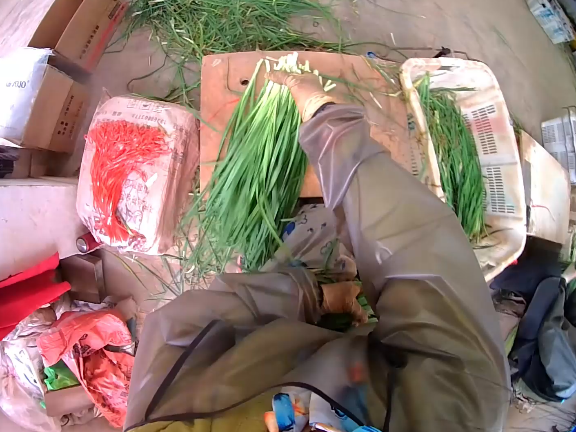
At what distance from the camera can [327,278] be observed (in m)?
0.450

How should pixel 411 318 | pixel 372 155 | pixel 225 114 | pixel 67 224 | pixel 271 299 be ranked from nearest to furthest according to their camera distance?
pixel 411 318
pixel 372 155
pixel 271 299
pixel 225 114
pixel 67 224

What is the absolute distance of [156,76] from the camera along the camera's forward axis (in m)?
0.775

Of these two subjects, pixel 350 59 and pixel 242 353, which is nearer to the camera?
pixel 242 353

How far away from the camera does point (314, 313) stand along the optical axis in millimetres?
372

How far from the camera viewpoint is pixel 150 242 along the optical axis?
677mm

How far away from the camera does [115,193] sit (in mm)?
609

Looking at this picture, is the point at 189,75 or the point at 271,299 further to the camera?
the point at 189,75

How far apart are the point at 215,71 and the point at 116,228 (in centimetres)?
54.7

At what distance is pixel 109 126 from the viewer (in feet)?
1.915

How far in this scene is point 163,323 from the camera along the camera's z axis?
284 millimetres

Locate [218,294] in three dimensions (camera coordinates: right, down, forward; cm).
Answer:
(-10.8, 12.5, 37.1)

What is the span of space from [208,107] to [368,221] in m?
0.447

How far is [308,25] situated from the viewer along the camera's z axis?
80.6 centimetres

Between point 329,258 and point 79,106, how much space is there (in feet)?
3.705

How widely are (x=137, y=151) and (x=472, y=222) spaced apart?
3.654ft

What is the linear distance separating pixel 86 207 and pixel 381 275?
2.821ft

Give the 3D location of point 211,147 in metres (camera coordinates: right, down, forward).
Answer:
(-0.171, -0.155, 0.532)

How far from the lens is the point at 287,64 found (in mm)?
361

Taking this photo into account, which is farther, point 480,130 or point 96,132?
point 480,130

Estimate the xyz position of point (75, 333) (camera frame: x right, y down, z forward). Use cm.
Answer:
(-71.0, 42.1, 55.7)

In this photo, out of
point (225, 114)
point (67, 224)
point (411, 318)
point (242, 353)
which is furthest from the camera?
point (67, 224)

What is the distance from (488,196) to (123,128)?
4.314ft
